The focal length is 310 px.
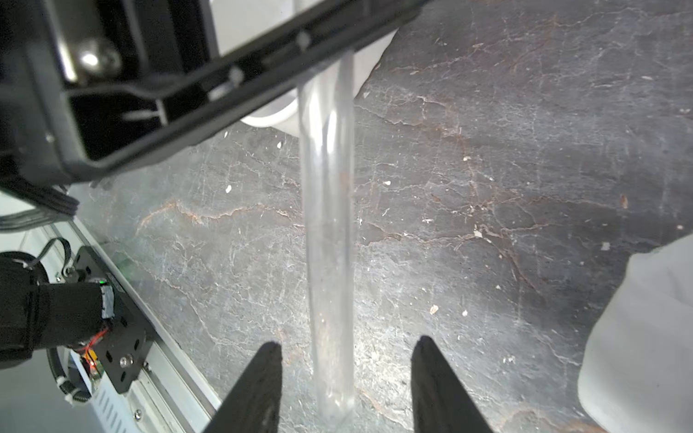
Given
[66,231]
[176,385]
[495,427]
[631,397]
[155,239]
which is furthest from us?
[66,231]

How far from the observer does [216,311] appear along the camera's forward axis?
30.2 centimetres

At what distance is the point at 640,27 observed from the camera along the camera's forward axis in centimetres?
17.7

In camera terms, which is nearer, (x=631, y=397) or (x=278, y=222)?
(x=631, y=397)

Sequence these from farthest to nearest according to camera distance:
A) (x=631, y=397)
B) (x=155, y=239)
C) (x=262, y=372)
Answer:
(x=155, y=239) > (x=631, y=397) > (x=262, y=372)

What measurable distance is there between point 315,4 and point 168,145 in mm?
39

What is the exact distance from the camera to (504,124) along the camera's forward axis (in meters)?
0.20

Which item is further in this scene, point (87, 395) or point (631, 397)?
point (87, 395)

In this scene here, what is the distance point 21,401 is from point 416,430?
2.051 feet

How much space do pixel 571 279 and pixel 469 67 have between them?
0.477ft

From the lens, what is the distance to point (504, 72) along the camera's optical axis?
0.684 feet

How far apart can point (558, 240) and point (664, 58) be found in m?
0.11

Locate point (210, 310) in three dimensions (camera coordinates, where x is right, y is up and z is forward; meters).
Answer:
(-0.132, -0.083, 0.306)

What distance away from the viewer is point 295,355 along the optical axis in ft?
0.84

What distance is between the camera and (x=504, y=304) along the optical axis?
0.19m

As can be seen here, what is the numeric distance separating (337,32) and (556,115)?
18.9 centimetres

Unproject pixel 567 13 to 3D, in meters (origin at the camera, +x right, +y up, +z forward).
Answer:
(0.145, 0.125, 0.195)

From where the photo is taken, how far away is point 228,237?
1.012ft

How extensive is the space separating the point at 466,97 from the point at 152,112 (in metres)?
0.21

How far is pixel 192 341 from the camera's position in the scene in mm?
312

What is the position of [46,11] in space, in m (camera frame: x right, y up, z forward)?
(-0.049, 0.031, 0.047)

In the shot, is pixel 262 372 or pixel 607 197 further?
pixel 607 197

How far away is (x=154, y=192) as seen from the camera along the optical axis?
378 mm
